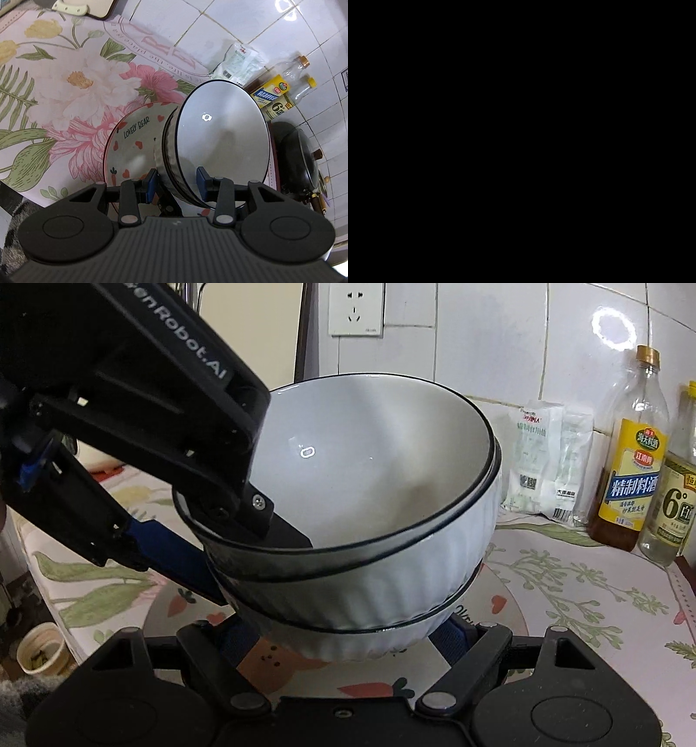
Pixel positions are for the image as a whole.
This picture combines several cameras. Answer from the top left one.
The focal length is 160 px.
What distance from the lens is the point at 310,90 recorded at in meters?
0.428

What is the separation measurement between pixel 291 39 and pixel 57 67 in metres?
0.564

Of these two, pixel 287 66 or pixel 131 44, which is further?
pixel 287 66

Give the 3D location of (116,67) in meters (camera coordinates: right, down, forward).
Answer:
(-0.112, -0.128, 0.278)

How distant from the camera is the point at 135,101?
0.270 metres

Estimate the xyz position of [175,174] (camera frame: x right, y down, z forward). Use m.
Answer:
(0.000, 0.034, 0.137)

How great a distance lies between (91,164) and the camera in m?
0.193

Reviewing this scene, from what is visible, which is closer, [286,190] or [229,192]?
[229,192]

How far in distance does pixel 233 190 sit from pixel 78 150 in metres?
0.193

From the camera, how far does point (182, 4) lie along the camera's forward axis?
1.020 feet

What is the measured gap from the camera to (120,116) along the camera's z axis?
0.798 ft

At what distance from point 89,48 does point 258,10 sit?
0.408 metres

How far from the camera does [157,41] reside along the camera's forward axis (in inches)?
15.14

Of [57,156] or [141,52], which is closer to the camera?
[57,156]

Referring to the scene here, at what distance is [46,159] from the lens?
159 mm

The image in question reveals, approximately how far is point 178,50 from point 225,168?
0.367 meters

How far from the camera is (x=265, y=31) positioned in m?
0.320

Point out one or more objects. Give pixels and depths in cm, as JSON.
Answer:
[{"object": "floral cloth", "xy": [65, 86], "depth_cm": 20.8}, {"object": "lid", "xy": [304, 156], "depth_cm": 42.5}]
